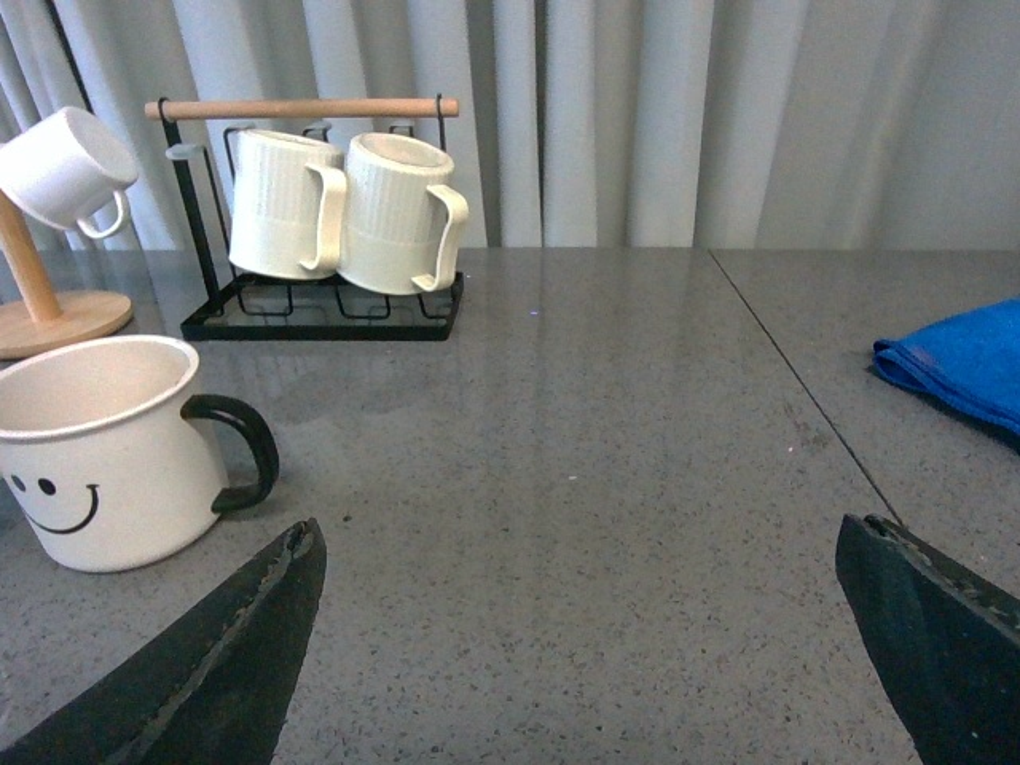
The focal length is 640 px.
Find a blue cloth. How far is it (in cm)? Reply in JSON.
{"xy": [961, 359], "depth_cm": 43.7}
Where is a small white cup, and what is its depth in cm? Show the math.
Position in the image: (292, 184)
Edges: (283, 277), (293, 135)
Size in pixels = sqrt((293 - 283)^2 + (277 - 135)^2) = 142 px
Real size ≈ 10.2 cm
Depth = focal length * real size / size in pixels = 640 * 10.2 / 142 = 46.0 cm
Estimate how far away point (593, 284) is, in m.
0.64
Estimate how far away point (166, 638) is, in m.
0.07
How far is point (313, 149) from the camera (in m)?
0.46
